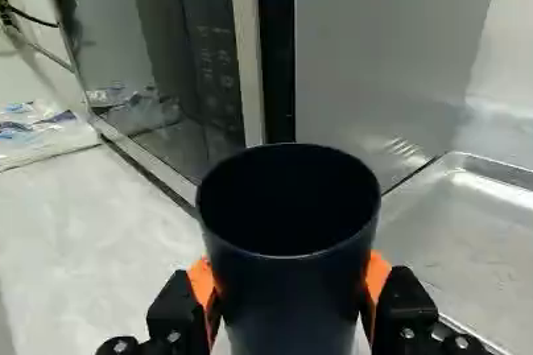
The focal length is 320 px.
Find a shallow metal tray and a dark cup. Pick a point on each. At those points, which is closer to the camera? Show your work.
Shallow metal tray: at (529, 259), depth: about 33.6 cm
Dark cup: at (289, 211), depth: about 17.1 cm
Comparison: 17.1 < 33.6
Closer: dark cup
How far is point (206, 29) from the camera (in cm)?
21.7
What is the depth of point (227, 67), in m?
0.22
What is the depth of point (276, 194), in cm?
16.5
